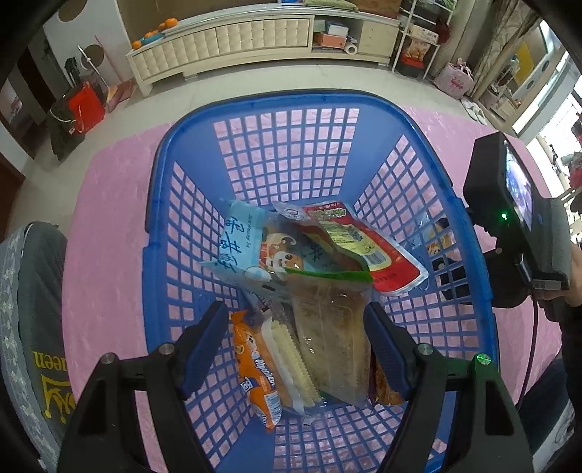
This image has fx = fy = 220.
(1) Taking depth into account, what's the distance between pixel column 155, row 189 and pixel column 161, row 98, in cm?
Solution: 138.7 centimeters
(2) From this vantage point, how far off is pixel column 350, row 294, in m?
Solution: 0.123 meters
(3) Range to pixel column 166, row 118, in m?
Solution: 0.874 meters
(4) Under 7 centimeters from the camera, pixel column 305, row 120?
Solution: no
